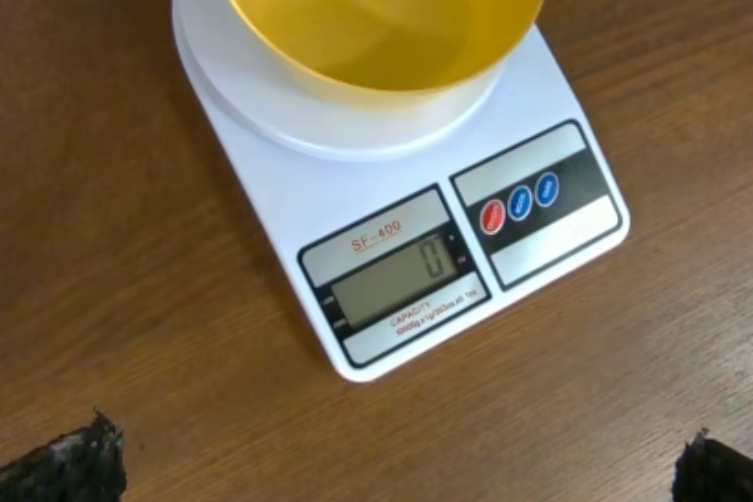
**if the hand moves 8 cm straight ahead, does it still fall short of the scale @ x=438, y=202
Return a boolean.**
true

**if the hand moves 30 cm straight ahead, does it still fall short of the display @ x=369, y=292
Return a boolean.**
false

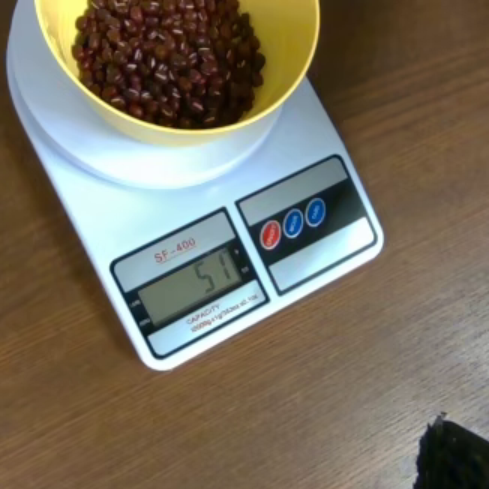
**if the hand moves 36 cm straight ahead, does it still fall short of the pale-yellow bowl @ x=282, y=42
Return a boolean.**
false

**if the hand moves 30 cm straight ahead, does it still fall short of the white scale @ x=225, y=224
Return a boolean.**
false

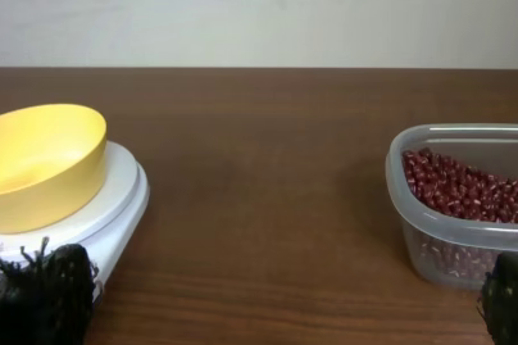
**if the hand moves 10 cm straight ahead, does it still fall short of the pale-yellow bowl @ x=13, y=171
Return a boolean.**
true

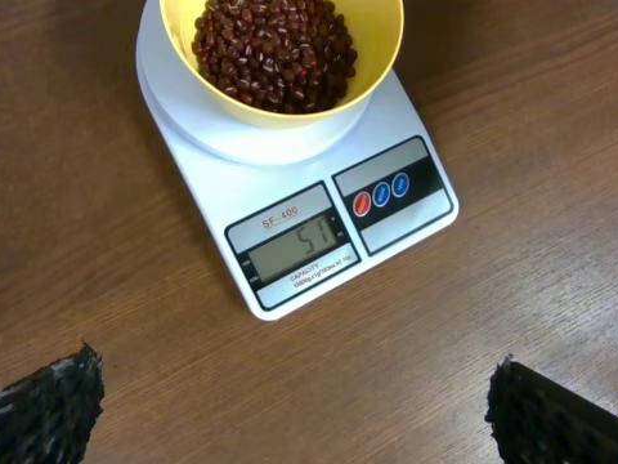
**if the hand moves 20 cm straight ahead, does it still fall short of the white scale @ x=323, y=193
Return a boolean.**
false

